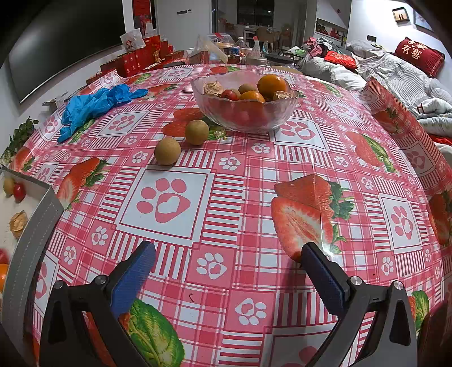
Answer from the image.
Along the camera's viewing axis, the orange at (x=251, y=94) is 7.0in out.
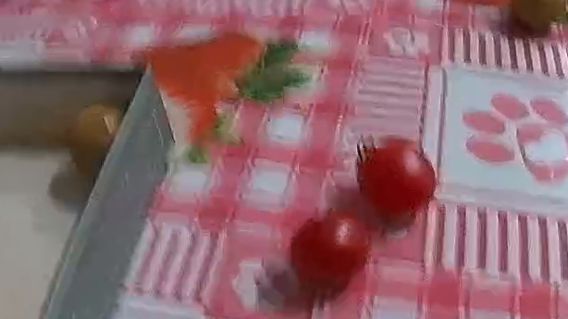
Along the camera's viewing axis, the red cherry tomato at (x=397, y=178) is 6.6in out.
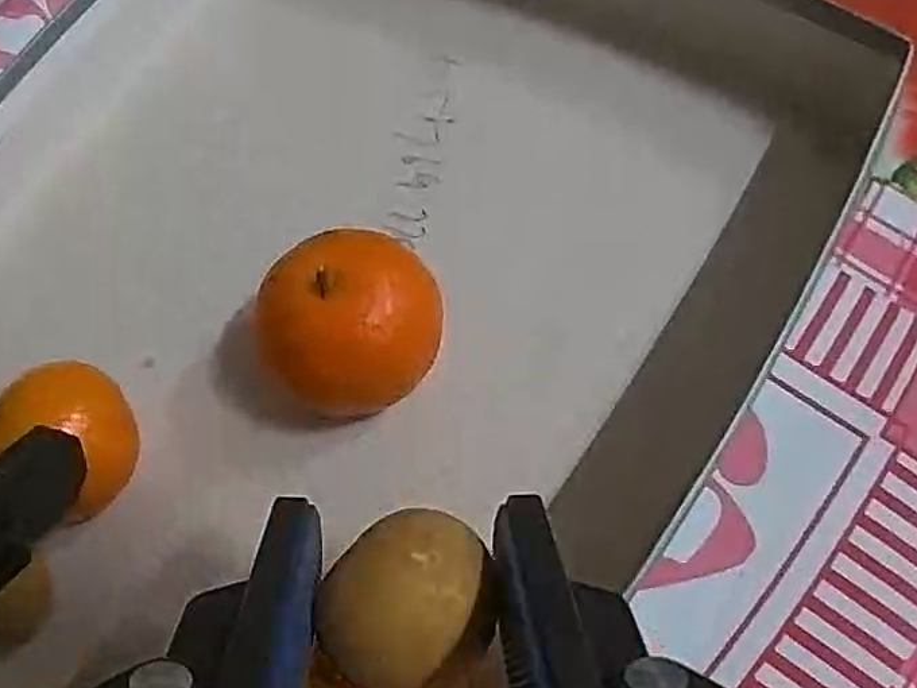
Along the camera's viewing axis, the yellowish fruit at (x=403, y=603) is 4.2in out.
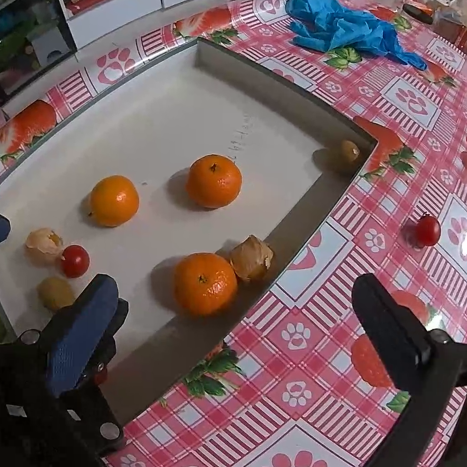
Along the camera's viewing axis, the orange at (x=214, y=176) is 7.1in out.
